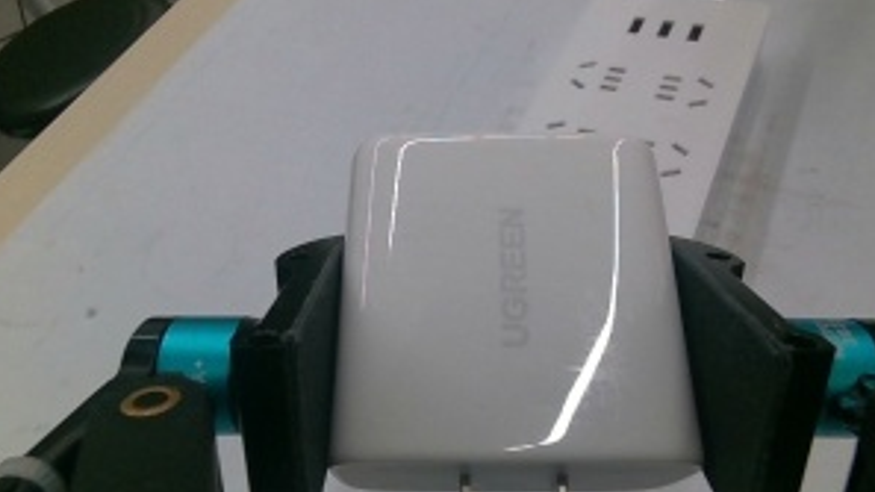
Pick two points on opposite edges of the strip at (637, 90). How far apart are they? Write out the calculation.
Physical span ≈ 8.6 cm
Opposite edges: (557, 62), (732, 124)
Span in pixels = sqrt((732 - 557)^2 + (124 - 62)^2) = 186 px
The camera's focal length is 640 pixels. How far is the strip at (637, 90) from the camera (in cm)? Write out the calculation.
Depth = focal length * physical span / span in pixels = 640 * 8.6 / 186 = 29.6 cm
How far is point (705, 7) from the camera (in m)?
0.312
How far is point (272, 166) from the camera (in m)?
0.348
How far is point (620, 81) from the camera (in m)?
0.293
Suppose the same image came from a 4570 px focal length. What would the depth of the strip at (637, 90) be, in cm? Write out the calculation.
Depth = focal length * physical span / span in pixels = 4570 * 8.6 / 186 = 211.3 cm
